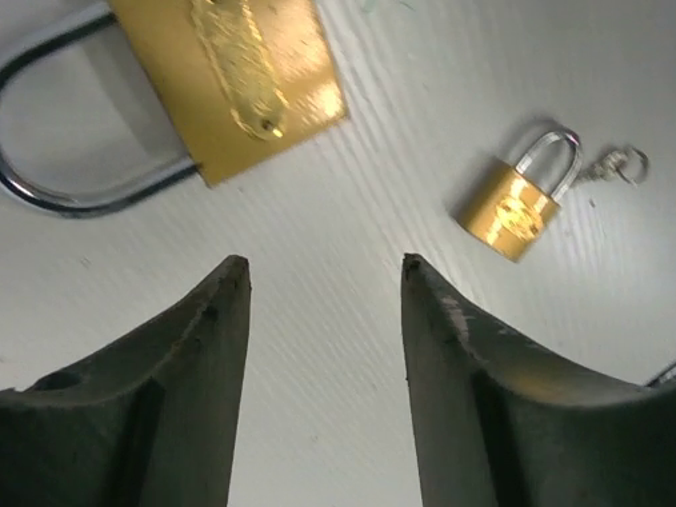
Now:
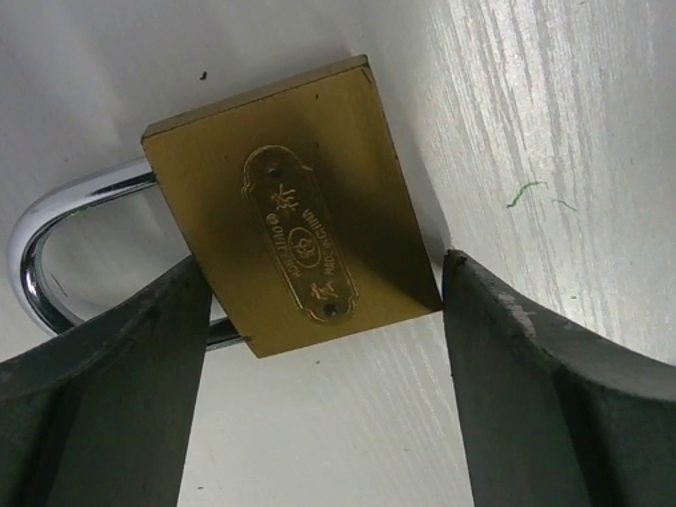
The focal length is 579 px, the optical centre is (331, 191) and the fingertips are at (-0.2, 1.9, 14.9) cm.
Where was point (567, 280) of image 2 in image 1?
[416, 72]
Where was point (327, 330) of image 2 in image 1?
[264, 146]
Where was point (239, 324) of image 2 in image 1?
[194, 151]
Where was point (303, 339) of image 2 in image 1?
[246, 159]
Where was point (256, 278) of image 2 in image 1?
[206, 101]
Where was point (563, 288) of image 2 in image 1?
[414, 78]
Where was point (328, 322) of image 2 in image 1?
[265, 137]
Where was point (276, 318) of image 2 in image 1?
[223, 139]
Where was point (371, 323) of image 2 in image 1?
[299, 134]
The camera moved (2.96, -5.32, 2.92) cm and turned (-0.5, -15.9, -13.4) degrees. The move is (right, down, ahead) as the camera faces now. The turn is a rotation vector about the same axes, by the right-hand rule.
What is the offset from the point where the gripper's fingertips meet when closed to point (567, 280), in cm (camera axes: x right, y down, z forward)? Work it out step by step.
Same point in image 1: (416, 72)
Lens distortion: small
Corrected for the turn = (416, 72) rotated by (0.5, 15.9, 13.4) degrees = (620, 101)
Parallax in y = 101 - 280 = -179 px
Pixels from centre = 101 - 191 = -90 px
Depth = (focal length * move down - pixels from centre * move ahead) / parallax = (579 * (-5.32) - (-90) * 2.92) / (-179) = (-3080.28 - (-262.8)) / (-179) = -2817.48 / (-179) = 15.7 cm
Right of the camera = (x - centre x) * depth / focal length = (567 - 331) * 15.7 / 579 = 6.4 cm
Down from the camera = (y - centre y) * depth / focal length = (280 - 191) * 15.7 / 579 = 2.4 cm
Offset = (right, down, depth) - fingertips = (6.4, 2.4, 15.7) - (-0.2, 1.9, 14.9) = (6.6, 0.5, 0.8) cm
Between the fingers? no
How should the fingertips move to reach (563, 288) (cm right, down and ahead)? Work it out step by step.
Same point in image 1: (414, 78)
Lens distortion: small
Corrected for the turn = (414, 78) rotated by (0.5, 15.9, 13.4) degrees = (616, 107)
Parallax in y = 107 - 288 = -181 px
Pixels from centre = 107 - 191 = -84 px
Depth = (focal length * move down - pixels from centre * move ahead) / parallax = (579 * (-5.32) - (-84) * 2.92) / (-181) = (-3080.28 - (-245.28)) / (-181) = -2835 / (-181) = 15.7 cm
Right of the camera = (x - centre x) * depth / focal length = (563 - 331) * 15.7 / 579 = 6.3 cm
Down from the camera = (y - centre y) * depth / focal length = (288 - 191) * 15.7 / 579 = 2.6 cm
Offset = (right, down, depth) - fingertips = (6.3, 2.6, 15.7) - (-0.2, 1.9, 14.9) = (6.5, 0.7, 0.8) cm
Between the fingers? no
